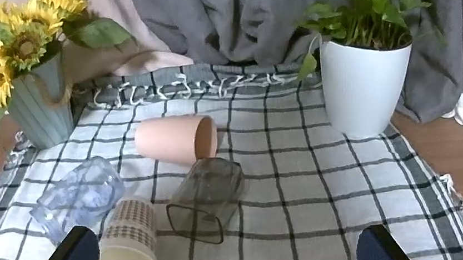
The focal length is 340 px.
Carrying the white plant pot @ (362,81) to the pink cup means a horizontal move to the left in the frame.
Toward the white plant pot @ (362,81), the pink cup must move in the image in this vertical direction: up.
